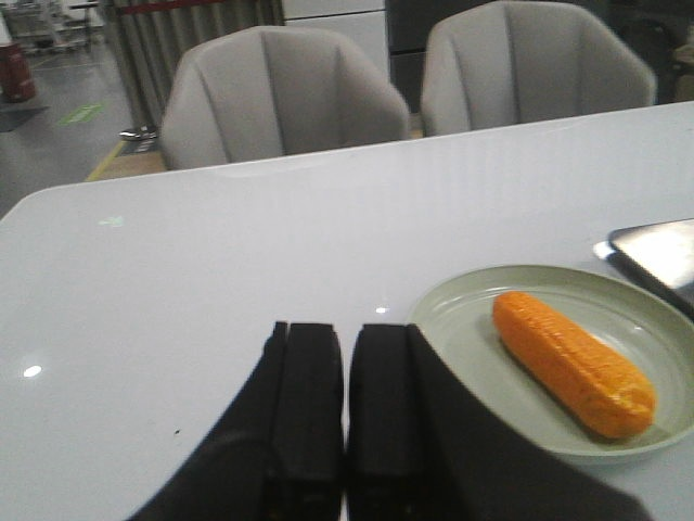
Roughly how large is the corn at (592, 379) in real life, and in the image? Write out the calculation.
Actual size ≈ 12.7 cm
Endpoints: (503, 293), (645, 429)
Size in the image = √((645 − 503)² + (429 − 293)²) = 197 px
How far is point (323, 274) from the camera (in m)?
0.525
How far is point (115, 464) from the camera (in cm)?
34.1
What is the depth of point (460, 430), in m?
0.076
